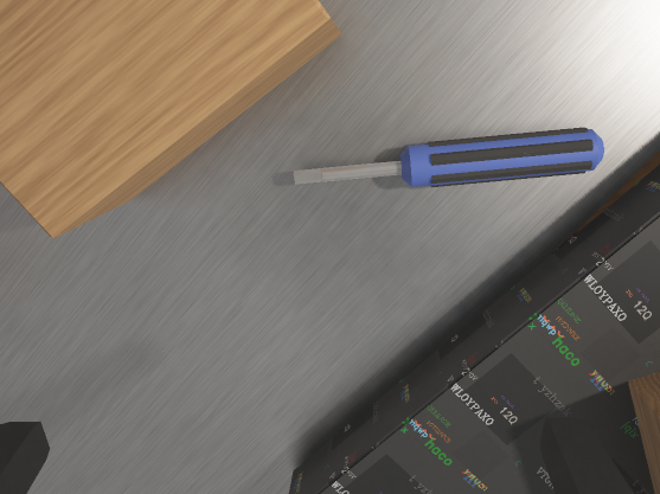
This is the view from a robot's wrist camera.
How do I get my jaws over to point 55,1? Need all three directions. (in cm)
left 6.3, up 6.4, forward 8.0

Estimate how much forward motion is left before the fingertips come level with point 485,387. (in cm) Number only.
7.9

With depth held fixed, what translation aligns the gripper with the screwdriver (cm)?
right 5.2, up 1.2

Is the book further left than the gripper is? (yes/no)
no

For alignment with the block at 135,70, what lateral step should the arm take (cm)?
left 4.5

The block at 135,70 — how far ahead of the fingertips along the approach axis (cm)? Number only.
7.7

